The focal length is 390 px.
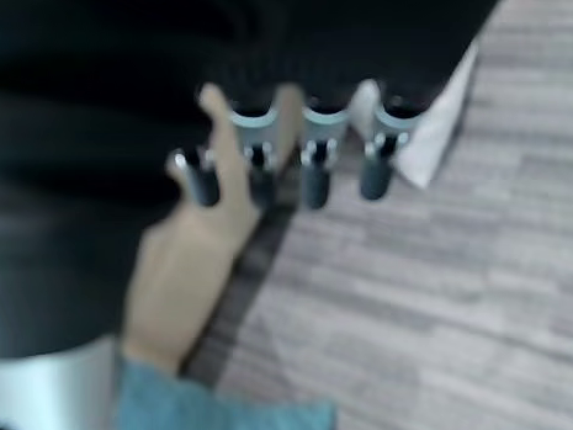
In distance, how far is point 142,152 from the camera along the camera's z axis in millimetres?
68

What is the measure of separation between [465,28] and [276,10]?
1.52 inches

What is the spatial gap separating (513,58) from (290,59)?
82.3 centimetres

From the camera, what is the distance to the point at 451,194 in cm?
64.5

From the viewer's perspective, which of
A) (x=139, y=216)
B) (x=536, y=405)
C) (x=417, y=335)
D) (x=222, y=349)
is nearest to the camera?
(x=139, y=216)

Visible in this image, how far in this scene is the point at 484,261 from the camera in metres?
0.567

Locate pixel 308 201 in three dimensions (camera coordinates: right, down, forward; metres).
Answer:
(0.010, -0.006, 0.177)

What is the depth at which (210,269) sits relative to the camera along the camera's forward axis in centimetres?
67.9

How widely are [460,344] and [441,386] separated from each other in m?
0.063

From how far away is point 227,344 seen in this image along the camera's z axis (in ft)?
2.142

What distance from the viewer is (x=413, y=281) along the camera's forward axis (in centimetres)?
58.9

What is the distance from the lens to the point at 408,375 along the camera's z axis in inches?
20.43

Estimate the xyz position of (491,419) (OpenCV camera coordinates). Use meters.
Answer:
(0.256, 0.256, 0.459)

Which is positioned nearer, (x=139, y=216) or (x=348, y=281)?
(x=139, y=216)

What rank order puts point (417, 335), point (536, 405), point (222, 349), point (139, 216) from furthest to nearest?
point (222, 349) → point (417, 335) → point (536, 405) → point (139, 216)

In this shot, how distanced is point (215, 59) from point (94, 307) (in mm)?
53

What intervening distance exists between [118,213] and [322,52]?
4.9 cm

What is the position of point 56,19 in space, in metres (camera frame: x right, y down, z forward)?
(-0.028, -0.024, 0.051)

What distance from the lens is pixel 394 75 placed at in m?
0.087

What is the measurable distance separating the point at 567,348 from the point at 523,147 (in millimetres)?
328

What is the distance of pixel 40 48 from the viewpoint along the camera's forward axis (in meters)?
0.052

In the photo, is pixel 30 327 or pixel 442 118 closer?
pixel 30 327
